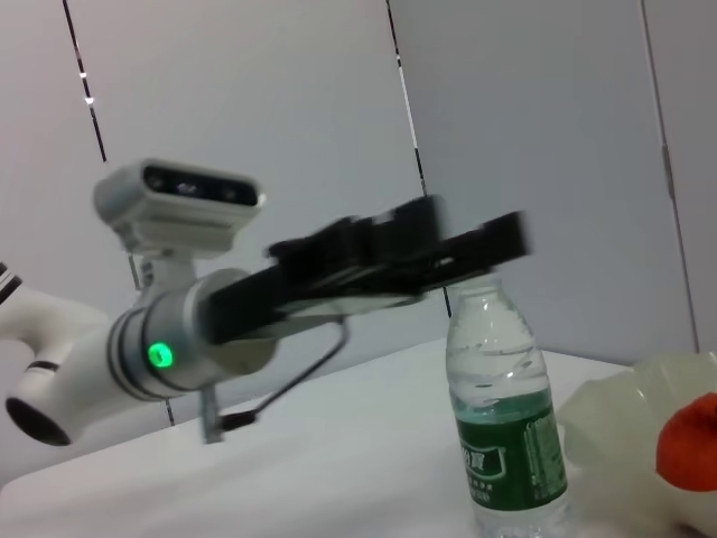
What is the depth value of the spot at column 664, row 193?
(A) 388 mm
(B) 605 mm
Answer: (B) 605 mm
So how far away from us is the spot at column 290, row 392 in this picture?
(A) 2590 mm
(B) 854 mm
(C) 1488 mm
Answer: (B) 854 mm
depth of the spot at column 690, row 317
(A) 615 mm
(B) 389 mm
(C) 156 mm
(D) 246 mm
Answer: (A) 615 mm
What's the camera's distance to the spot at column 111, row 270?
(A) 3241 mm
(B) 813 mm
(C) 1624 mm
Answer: (B) 813 mm
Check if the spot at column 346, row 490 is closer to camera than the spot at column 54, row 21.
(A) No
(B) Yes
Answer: (B) Yes
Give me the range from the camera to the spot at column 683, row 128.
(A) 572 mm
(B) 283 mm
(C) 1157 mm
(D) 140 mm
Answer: (A) 572 mm
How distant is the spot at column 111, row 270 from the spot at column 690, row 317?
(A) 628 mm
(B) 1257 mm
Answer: (A) 628 mm
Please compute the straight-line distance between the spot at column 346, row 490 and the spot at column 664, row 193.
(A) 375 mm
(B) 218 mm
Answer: (A) 375 mm
